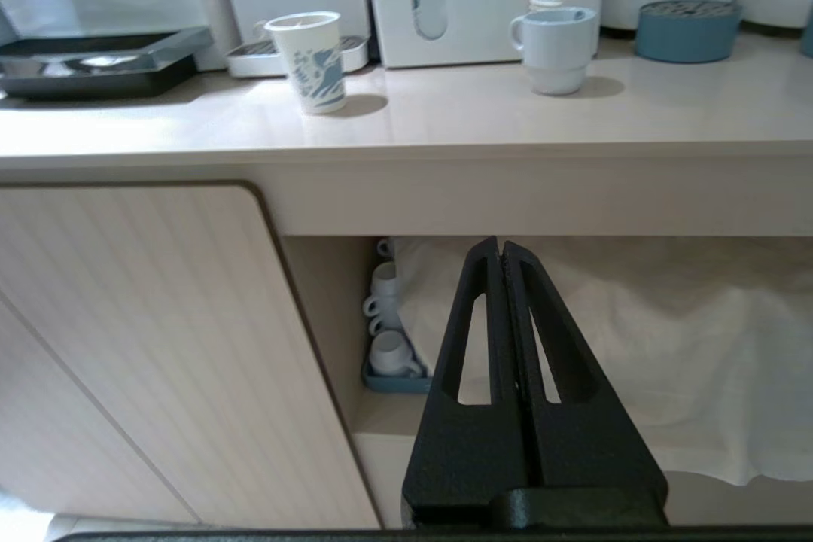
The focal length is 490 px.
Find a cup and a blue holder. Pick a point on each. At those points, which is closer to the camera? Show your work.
Cup: at (556, 32), depth ≈ 49.5 cm
Blue holder: at (686, 28), depth ≈ 58.1 cm
Compare the depths: 49.5 < 58.1
Closer: cup
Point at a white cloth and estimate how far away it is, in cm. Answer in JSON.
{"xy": [726, 326], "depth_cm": 68.9}
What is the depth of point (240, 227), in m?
0.532
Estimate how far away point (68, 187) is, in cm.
52.7
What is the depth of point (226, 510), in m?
1.007
